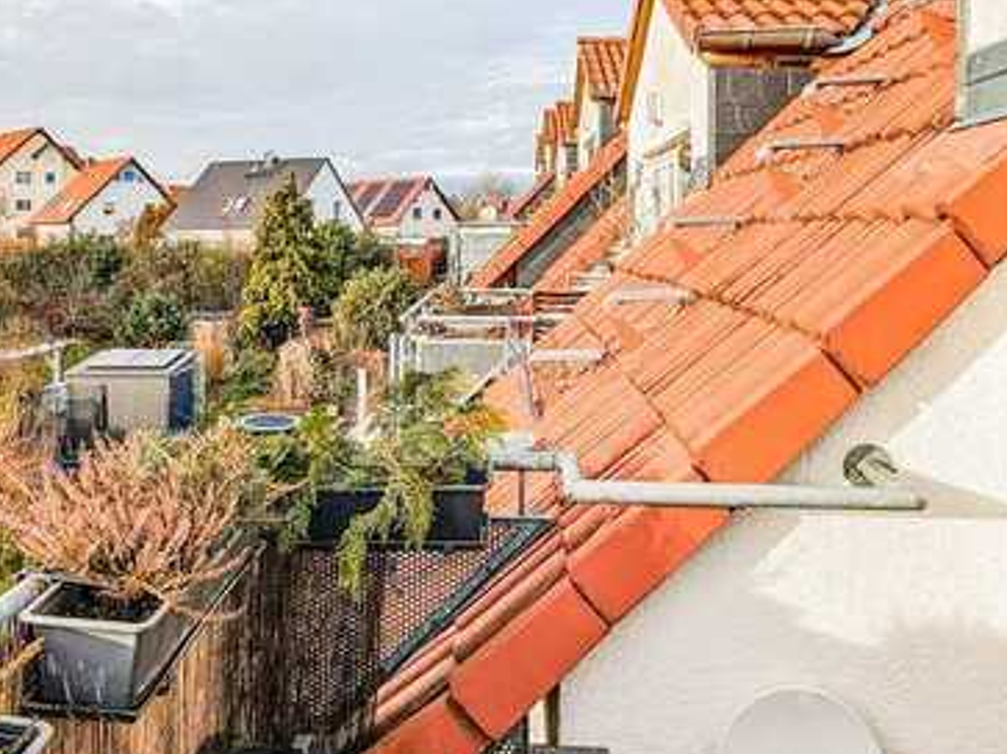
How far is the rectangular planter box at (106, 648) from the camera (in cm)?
229.1
